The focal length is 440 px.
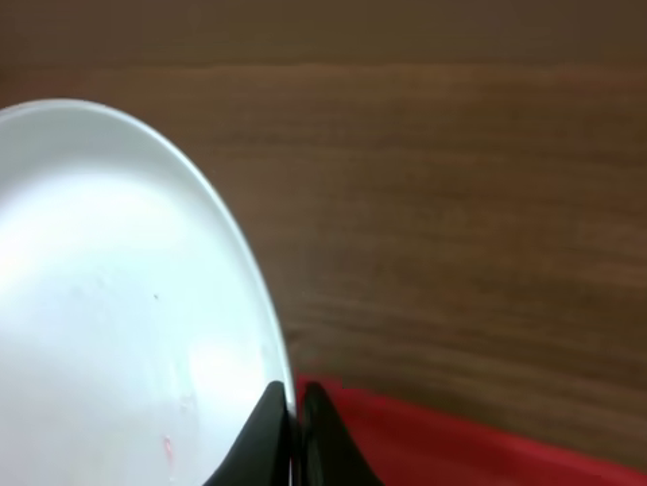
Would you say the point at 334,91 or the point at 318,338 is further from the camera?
the point at 334,91

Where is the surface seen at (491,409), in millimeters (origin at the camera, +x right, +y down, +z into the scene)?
(77, 77, 207)

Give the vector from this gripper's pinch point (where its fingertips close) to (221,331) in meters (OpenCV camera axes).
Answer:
(-0.020, -0.011, 0.018)

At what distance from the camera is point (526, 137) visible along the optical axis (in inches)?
11.55

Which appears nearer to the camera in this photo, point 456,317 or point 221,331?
point 221,331

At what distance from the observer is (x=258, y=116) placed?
1.153 ft

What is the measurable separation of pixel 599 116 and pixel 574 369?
0.174 metres

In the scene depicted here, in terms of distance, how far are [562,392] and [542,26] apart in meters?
0.240

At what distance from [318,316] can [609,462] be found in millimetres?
144

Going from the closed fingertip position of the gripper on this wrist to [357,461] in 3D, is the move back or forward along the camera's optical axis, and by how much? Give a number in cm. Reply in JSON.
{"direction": "back", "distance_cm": 3.3}

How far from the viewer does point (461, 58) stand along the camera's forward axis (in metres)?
0.339

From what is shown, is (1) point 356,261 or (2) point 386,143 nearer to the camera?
(1) point 356,261

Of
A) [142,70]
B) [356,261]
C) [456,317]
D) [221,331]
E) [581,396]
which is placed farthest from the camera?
[142,70]

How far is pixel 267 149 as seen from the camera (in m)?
0.328

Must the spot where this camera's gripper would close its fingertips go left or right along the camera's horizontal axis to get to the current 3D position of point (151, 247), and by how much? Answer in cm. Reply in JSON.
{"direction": "left", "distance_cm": 4.1}

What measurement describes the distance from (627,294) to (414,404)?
0.121 metres

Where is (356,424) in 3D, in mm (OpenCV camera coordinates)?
(15, 84, 204)

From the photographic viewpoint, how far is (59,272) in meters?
0.125

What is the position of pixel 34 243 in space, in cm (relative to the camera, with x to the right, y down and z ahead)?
(-8.9, 0.0, 12.8)

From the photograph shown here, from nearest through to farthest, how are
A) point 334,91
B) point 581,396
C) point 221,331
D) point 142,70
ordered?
point 221,331 < point 581,396 < point 334,91 < point 142,70

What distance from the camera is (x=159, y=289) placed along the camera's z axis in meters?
0.117

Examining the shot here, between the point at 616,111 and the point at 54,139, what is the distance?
12.68 inches

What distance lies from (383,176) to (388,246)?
56 mm

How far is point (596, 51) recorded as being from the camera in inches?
12.19

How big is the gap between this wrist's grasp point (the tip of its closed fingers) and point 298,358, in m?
0.143

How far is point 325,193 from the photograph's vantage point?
0.295 m

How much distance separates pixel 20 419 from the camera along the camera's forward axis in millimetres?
127
